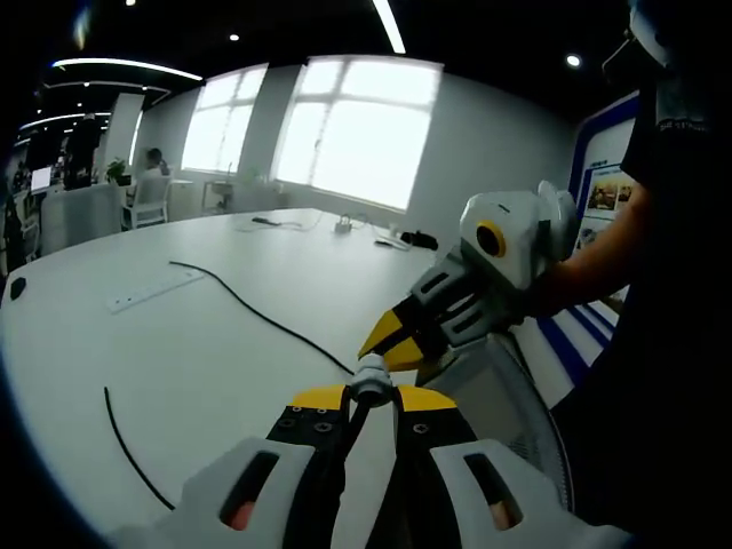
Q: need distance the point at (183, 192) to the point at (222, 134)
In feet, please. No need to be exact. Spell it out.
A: Four feet
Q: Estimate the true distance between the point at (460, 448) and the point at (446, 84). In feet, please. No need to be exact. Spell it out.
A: Ten feet
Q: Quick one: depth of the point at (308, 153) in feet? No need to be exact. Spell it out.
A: Nine feet
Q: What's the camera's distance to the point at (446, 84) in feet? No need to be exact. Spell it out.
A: Six feet
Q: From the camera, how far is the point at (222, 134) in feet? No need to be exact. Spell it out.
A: Ten feet
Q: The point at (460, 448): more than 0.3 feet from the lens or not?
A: No
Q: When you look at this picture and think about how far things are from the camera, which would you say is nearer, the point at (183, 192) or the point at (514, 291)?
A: The point at (514, 291)
